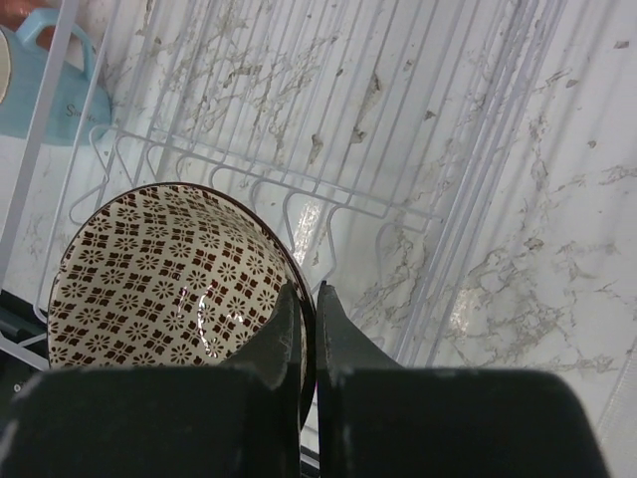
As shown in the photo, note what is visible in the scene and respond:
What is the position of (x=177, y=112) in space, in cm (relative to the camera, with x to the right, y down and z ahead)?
(-13.4, -12.3, 37.1)

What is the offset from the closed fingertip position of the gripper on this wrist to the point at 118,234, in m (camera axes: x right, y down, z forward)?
(-0.083, -0.023, 0.017)

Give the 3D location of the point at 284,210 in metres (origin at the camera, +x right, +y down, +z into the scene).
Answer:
(-0.029, -0.026, 0.340)

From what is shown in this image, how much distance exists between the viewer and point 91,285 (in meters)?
0.17

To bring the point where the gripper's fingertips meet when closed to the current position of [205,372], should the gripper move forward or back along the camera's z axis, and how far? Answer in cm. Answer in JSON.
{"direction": "back", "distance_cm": 11.4}

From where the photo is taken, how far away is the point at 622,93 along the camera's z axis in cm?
27.5

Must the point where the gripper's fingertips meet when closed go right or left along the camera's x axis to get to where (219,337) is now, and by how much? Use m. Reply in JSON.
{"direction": "left", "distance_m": 0.045}

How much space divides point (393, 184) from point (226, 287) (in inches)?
7.12

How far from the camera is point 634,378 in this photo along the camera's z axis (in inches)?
10.70

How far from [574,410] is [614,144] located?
32.1 centimetres

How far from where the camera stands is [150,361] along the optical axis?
0.18 metres

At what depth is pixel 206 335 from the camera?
18.9 centimetres

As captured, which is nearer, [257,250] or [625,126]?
[257,250]

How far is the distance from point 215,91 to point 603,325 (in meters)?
0.37

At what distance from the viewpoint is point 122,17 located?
390 millimetres

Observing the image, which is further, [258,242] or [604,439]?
[604,439]

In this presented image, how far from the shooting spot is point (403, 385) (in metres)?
0.03

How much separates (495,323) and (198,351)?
0.22m

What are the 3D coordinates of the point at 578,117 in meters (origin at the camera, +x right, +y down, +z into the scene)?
(0.192, -0.090, 0.282)

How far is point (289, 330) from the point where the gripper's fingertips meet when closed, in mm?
52

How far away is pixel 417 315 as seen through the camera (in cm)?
31.2

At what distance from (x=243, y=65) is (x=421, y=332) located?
0.28 metres

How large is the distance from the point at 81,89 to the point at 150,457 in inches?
15.79

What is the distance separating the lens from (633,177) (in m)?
0.27

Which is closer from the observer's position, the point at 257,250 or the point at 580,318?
the point at 257,250
